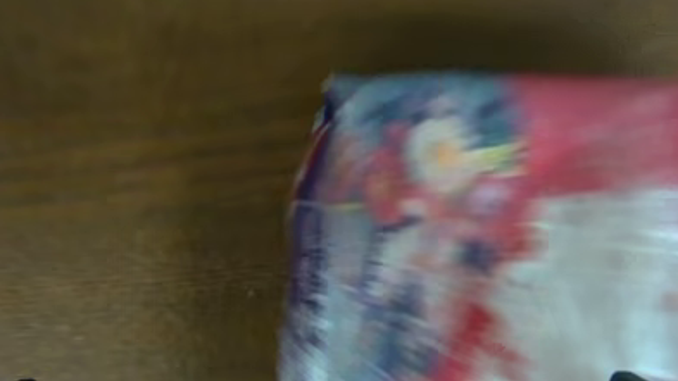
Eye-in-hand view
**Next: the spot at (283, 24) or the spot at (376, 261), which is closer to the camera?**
the spot at (376, 261)

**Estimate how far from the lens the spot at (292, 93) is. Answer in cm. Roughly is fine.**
17 cm

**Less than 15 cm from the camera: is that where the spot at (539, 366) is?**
yes

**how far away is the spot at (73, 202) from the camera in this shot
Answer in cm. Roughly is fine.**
16 cm

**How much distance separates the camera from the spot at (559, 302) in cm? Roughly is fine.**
12 cm

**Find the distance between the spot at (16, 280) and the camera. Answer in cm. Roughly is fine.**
16 cm

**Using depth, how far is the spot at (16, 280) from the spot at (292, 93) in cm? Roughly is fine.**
10 cm

